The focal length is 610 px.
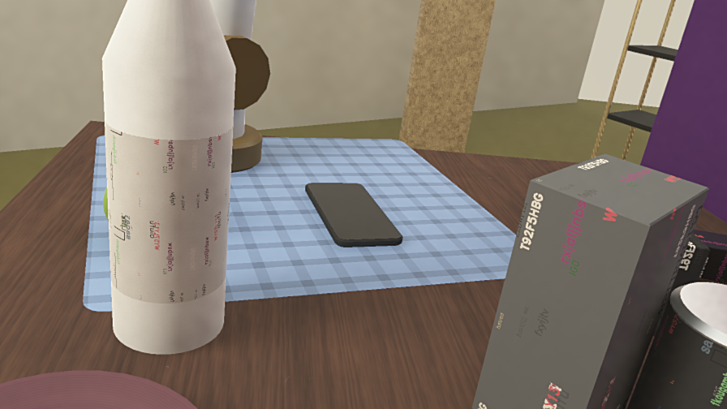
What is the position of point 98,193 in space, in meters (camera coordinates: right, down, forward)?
(-0.268, -0.011, 0.616)

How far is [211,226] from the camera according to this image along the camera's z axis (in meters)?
0.385

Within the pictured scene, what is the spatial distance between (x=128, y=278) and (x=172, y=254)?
3.6 cm

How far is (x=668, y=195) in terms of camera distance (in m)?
0.307

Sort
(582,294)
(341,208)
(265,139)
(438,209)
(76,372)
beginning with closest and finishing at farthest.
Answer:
1. (582,294)
2. (76,372)
3. (341,208)
4. (438,209)
5. (265,139)

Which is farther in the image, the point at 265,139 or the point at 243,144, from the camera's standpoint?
the point at 265,139

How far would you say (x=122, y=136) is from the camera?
0.349m

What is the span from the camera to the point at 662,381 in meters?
0.338

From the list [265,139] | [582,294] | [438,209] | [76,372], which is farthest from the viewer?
[265,139]

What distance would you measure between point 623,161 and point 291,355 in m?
0.249

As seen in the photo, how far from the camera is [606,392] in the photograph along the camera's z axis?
0.329 m

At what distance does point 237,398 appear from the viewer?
1.236 feet

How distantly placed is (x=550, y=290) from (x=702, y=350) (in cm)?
8.7

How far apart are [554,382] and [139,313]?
257mm

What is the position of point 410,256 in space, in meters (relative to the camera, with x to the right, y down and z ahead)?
(0.045, 0.049, 0.580)

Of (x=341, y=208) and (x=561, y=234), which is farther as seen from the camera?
(x=341, y=208)

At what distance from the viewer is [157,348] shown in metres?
0.402

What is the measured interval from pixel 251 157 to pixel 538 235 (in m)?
0.476

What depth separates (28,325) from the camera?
1.360 ft

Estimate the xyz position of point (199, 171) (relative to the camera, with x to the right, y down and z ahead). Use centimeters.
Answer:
(-9.8, -2.0, 36.3)

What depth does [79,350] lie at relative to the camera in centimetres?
39.8

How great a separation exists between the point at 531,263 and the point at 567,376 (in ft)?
0.200

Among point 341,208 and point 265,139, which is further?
point 265,139
